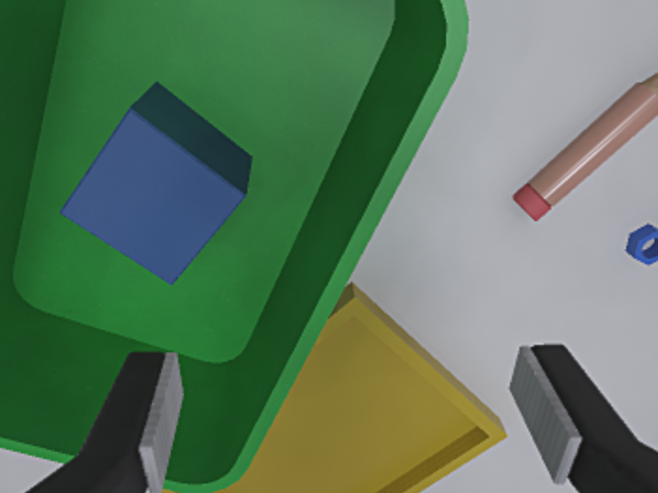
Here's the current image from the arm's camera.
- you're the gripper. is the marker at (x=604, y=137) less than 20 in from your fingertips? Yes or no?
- yes
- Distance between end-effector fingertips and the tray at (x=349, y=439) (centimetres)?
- approximately 23.6 cm
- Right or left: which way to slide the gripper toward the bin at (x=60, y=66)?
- left
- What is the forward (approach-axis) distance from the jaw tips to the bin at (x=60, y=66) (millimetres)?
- approximately 157 mm
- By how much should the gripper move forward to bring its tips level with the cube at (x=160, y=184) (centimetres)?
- approximately 10.8 cm
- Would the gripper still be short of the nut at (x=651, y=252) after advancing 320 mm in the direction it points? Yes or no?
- no
